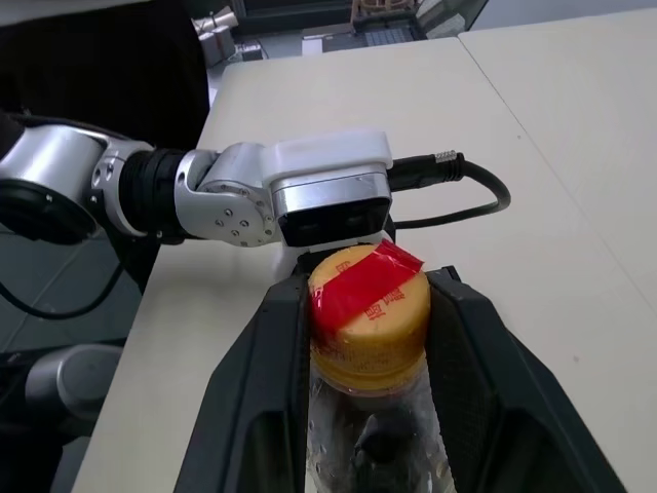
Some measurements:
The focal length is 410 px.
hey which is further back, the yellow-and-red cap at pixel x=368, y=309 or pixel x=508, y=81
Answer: Pixel x=508, y=81
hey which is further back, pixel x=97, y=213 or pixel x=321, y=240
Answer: Pixel x=97, y=213
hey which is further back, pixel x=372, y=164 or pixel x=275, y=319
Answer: Pixel x=372, y=164
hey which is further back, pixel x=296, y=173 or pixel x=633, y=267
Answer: Pixel x=633, y=267
